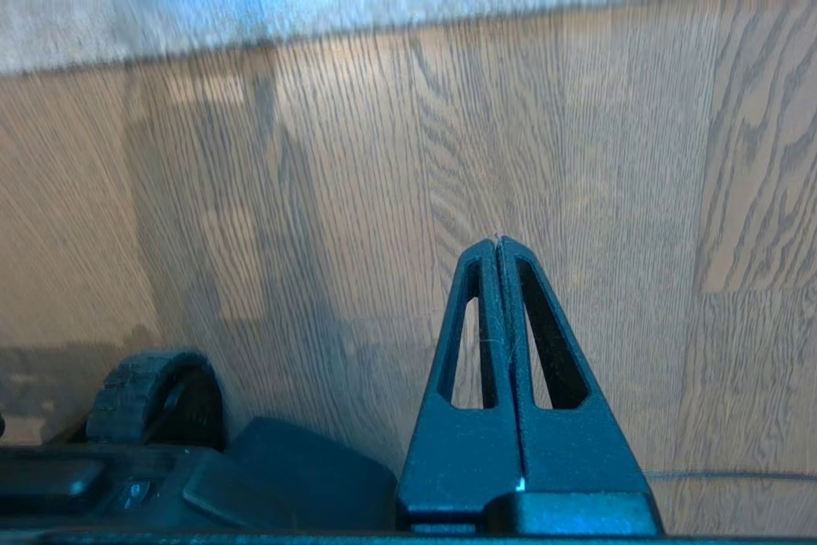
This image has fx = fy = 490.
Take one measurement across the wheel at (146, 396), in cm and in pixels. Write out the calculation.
True span ~ 12.6 cm
Edge pixels: (97, 394), (221, 400)
Span in the image = sqrt((221 - 97)**2 + (400 - 394)**2) = 124 px
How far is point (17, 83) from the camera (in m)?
0.431
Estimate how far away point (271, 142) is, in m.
0.444
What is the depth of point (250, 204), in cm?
47.0
